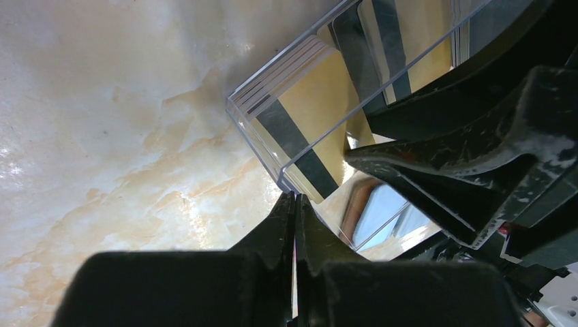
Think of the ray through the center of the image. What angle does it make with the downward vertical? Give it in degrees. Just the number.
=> 47
